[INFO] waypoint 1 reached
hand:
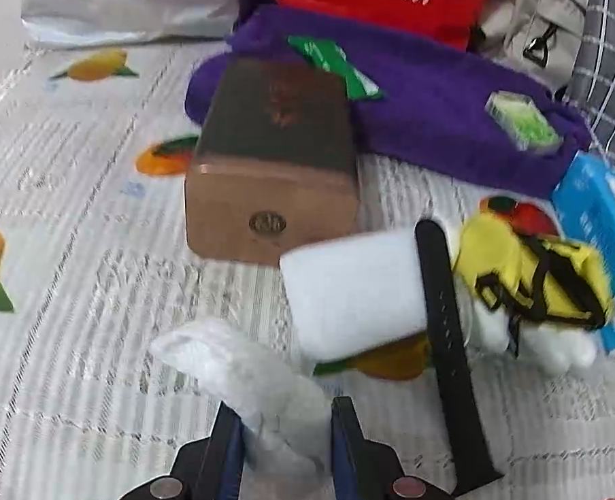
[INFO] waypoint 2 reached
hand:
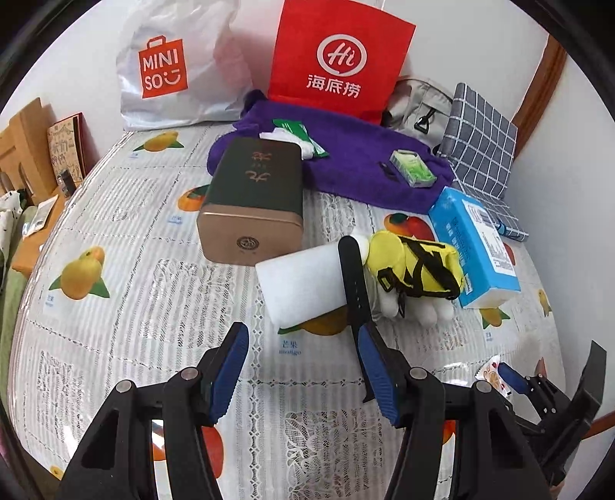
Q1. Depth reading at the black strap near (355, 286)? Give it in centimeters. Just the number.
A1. 18.2

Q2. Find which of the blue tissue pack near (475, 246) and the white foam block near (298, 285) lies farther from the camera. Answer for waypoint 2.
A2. blue tissue pack

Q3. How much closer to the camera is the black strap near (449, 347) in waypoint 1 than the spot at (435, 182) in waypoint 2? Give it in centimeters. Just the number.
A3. 14.8

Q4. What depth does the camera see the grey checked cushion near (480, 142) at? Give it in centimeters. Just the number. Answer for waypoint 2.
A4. 33.9

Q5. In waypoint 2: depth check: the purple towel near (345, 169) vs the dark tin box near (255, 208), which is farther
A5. purple towel

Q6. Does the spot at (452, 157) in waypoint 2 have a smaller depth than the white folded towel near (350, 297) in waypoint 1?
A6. no

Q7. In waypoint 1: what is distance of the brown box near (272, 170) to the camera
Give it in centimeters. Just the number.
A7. 18.2

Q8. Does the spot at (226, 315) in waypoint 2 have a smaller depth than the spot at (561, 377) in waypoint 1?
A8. yes

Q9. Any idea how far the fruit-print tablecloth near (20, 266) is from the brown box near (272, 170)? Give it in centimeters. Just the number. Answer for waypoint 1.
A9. 15.0

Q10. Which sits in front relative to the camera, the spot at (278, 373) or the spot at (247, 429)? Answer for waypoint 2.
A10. spot at (247, 429)

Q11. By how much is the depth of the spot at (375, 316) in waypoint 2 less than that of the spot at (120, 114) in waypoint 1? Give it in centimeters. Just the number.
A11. 8.8

